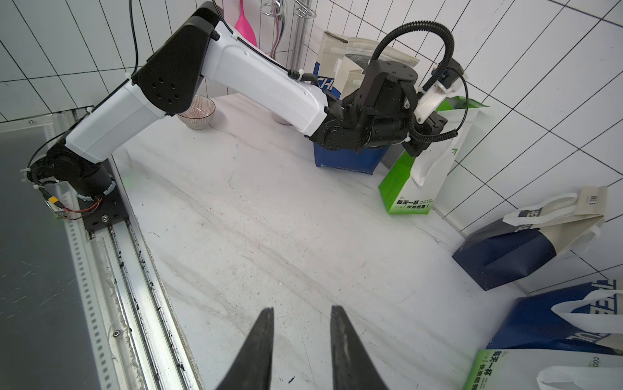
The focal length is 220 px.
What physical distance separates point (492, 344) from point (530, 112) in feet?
1.53

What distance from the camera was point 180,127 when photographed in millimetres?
653

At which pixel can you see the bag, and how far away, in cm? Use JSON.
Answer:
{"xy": [404, 189], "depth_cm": 57.3}

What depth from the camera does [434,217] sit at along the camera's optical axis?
2.143 feet

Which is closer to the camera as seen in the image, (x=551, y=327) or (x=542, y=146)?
(x=551, y=327)

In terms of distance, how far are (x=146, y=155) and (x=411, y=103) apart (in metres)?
0.62

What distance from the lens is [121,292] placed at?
0.39m

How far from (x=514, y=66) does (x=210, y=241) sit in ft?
2.45

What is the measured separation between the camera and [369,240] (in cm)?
55.8

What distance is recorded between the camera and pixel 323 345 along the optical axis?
40.0cm

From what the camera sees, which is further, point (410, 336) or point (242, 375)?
point (410, 336)

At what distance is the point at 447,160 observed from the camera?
0.52 metres

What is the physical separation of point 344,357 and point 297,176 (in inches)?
22.66

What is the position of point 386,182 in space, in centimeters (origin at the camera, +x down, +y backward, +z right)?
(-3.4, -64.0, 24.7)

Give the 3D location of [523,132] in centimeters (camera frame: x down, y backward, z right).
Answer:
(-13.2, -49.1, 49.9)

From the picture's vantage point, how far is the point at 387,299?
1.561 ft

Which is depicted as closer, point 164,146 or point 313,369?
point 313,369

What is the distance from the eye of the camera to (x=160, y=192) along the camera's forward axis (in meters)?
0.52
